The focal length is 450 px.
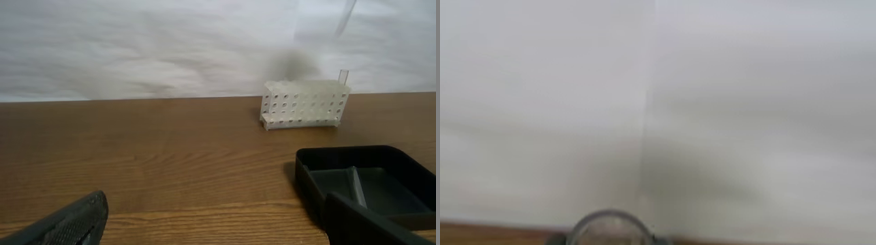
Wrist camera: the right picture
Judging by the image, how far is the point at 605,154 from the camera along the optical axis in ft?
1.230

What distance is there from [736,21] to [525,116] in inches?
6.85

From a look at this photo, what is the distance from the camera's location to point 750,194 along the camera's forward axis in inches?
15.92

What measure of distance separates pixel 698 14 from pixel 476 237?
302mm

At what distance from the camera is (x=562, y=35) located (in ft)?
0.982

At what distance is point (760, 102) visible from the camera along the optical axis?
33.7 cm

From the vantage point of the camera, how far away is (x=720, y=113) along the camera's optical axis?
1.134 feet

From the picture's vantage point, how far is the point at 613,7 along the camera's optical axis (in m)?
0.286

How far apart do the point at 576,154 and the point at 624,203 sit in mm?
71

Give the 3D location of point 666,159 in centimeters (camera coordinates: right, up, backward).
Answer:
(0.6, -3.1, -37.8)

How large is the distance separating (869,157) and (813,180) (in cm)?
4.6

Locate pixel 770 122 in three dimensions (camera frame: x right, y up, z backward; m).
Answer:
(0.083, 0.000, -0.350)

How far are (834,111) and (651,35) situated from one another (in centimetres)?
14.6

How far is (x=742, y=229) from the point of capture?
434 millimetres

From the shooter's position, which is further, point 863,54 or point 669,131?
point 669,131

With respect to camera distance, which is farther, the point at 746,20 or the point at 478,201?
the point at 478,201

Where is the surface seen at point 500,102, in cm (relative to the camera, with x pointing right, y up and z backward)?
(-12.2, 1.6, -33.9)

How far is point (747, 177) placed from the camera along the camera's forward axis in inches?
15.42

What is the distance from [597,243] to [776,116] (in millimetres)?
270

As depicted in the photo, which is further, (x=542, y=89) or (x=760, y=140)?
(x=760, y=140)

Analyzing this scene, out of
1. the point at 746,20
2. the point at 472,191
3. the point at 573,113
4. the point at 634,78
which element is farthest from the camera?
the point at 472,191

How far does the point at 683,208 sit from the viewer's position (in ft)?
1.370

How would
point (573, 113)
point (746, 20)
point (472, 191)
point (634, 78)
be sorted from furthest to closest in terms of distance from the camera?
point (472, 191) > point (573, 113) > point (634, 78) > point (746, 20)
